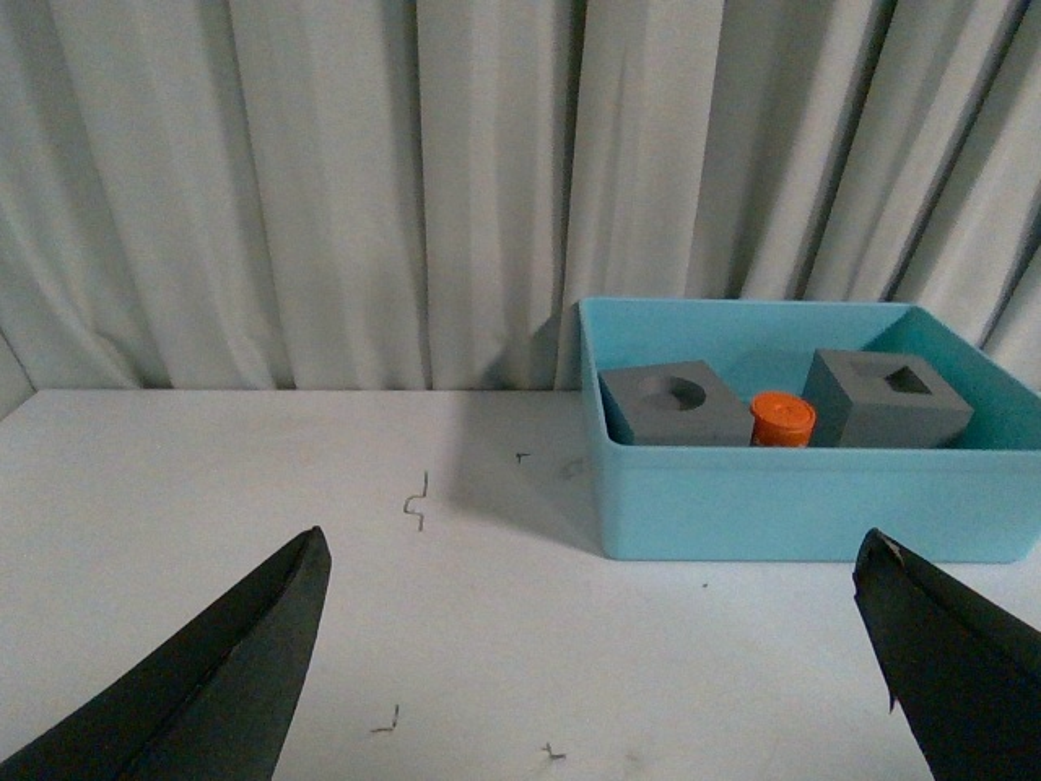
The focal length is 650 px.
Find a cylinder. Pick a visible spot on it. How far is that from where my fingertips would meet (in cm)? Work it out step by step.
Where the fingertips would meet: at (576, 536), depth ≈ 10.2 cm
Cylinder: at (781, 417), depth ≈ 44.7 cm
Forward = object depth - fingertip depth = 44.7 - 10.2 = 34.5 cm
Right of the fingertips ≈ 17.2 cm
Down from the fingertips ≈ -0.9 cm
Distance = sqrt(forward^2 + right^2 + down^2) = sqrt(34.5^2 + 17.2^2 + (-0.9)^2) = 38.6 cm
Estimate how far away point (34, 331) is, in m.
0.59
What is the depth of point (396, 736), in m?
0.34
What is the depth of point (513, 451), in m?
0.56
